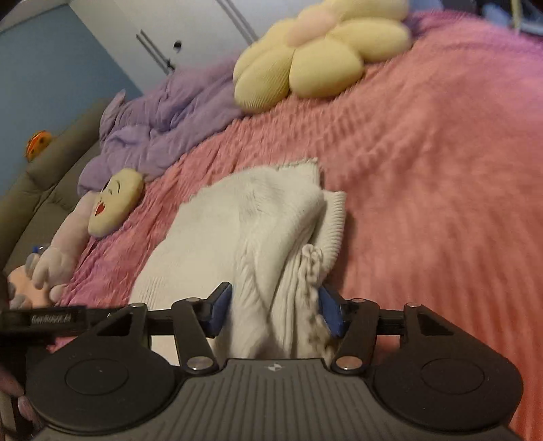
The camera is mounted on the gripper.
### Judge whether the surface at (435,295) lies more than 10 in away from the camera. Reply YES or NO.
NO

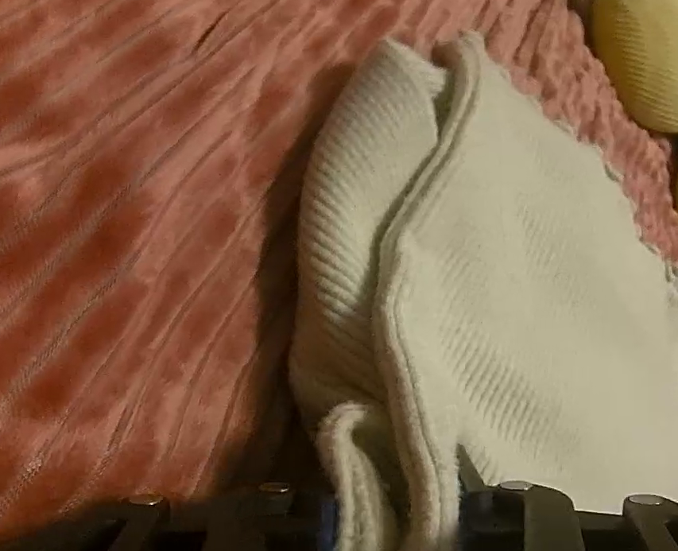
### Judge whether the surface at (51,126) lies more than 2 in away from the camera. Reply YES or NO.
YES

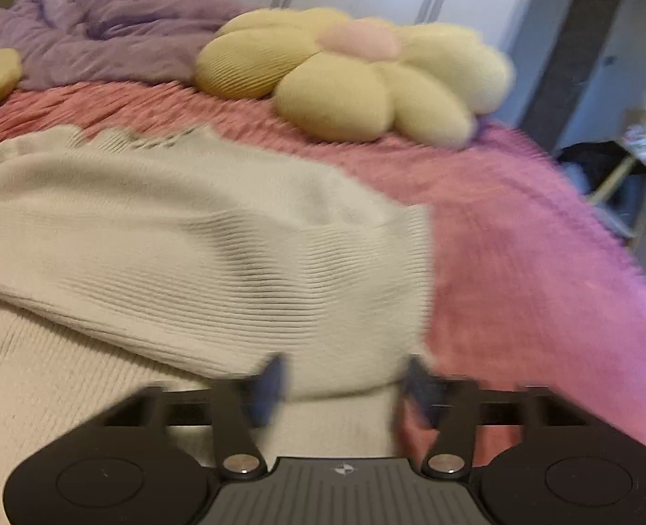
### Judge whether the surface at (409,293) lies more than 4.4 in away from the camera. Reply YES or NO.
YES

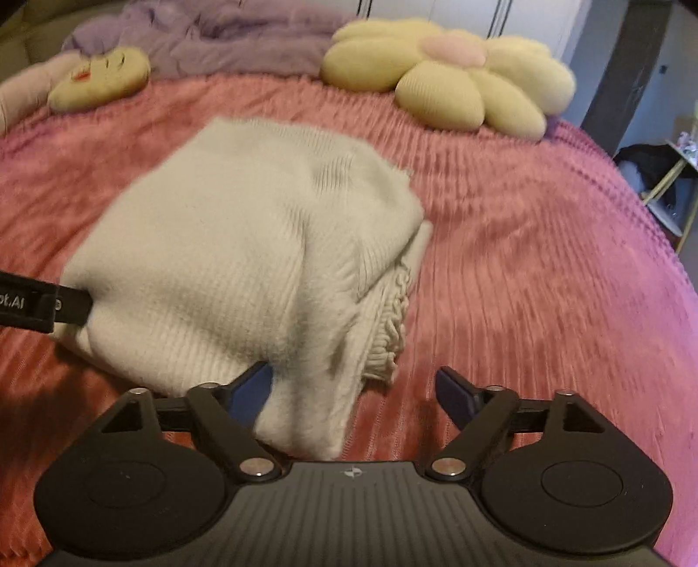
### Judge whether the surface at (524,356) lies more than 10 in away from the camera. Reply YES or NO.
NO

